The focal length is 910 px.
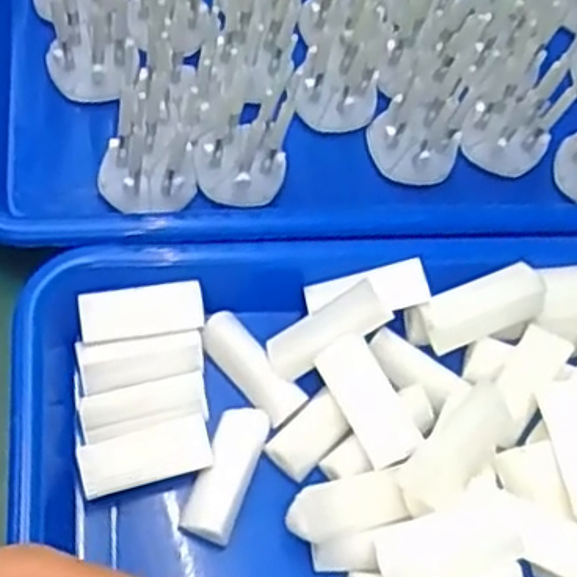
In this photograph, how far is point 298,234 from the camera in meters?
0.35

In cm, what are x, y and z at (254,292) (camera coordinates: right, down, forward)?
(-1.3, 0.1, 35.0)

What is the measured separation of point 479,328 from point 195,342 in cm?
10.6

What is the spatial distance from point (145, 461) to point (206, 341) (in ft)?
0.17

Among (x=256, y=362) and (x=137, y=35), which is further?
(x=137, y=35)

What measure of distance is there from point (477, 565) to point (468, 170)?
0.578ft

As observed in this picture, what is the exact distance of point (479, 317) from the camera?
1.132ft

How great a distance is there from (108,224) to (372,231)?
101 mm

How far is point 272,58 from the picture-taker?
0.40 m

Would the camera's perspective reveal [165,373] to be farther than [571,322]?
No

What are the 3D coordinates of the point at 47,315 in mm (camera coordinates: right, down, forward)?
(-88, 10, 330)

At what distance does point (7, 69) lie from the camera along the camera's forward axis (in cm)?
38.5

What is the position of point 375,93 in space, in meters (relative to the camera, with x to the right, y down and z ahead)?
(0.038, -0.086, 0.401)

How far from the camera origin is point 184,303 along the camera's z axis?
33.8 centimetres

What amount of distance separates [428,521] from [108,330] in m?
0.13

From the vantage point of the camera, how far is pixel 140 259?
33.8cm

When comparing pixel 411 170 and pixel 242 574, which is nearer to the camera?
pixel 242 574

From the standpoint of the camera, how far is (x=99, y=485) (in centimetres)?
30.7

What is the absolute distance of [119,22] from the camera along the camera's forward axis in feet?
1.26

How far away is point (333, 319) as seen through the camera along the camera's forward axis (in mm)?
331

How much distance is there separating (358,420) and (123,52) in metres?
0.18
